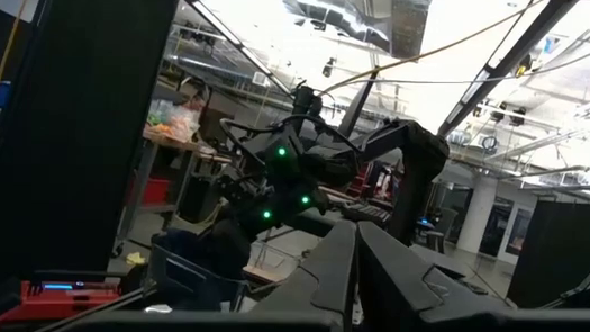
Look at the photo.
the spot at pixel (109,258) distance from viewpoint (feet)	6
the spot at pixel (536,142) z-depth (feet)	15
distant one of the spot at pixel (419,28), the spot at pixel (335,215)	spot at pixel (419,28)
camera range to the spot at pixel (416,171) (feet)	2
the spot at pixel (194,239) range from camera (feet)	2
the spot at pixel (230,220) to the spot at pixel (109,258) straight line (feet)	5
